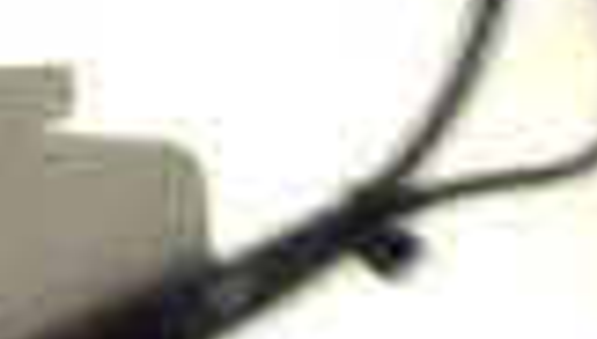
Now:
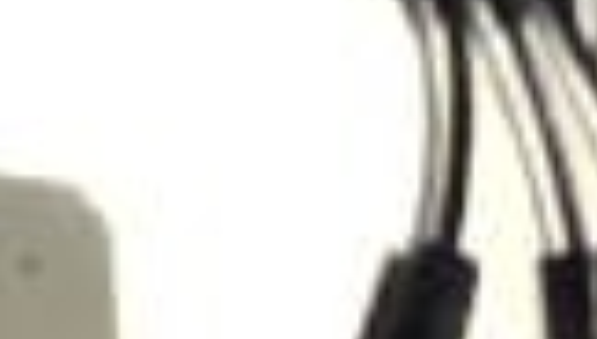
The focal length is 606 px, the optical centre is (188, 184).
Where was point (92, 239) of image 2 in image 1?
moved
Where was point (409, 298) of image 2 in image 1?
out of view
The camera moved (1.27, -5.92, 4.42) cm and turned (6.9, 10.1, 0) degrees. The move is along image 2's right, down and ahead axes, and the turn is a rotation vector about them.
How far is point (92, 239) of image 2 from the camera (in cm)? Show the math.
Match in image 1: it moved, so can't triangulate
Depth by eye: about 7.4 cm
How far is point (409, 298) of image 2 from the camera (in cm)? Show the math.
Match in image 1: out of view, so can't triangulate
Depth by eye: about 8.6 cm
